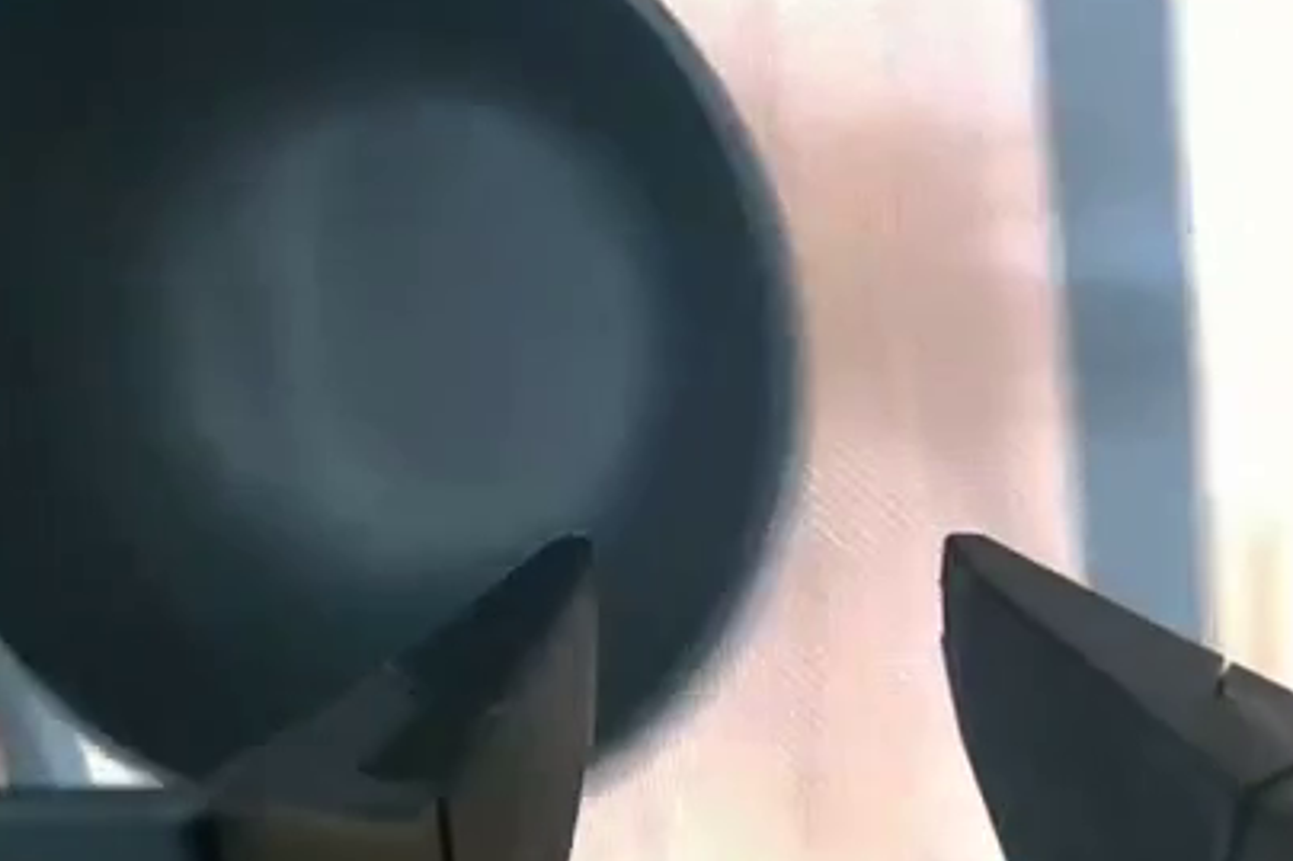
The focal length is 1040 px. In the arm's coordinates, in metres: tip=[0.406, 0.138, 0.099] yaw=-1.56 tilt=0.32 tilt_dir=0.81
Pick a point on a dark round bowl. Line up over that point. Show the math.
Dark round bowl: pixel (331, 324)
Going straight down, the gripper lands at: (857, 441)
Error right in the image ≈ -0.104 m
Error up in the image ≈ 0.024 m
Image right, in the arm's axes = (cos(yaw), sin(yaw)) = (cos(-1.56), sin(-1.56)) = (0.011, -1.000)
Image up, in the arm's axes = (-sin(yaw), cos(yaw)) = (1.000, 0.011)
Move = error right × image right + error up × image up = -0.104 × (0.011, -1.000) + 0.024 × (1.000, 0.011) = (0.023, 0.104) m
New position = tip + move = (0.406, 0.138) + (0.023, 0.104) = (0.429, 0.242) m
Distance to move = √(0.023² + 0.104²) = 0.107 m
Lined up already (within 0.02 m)? 0.107 ≥ 0.02, so no
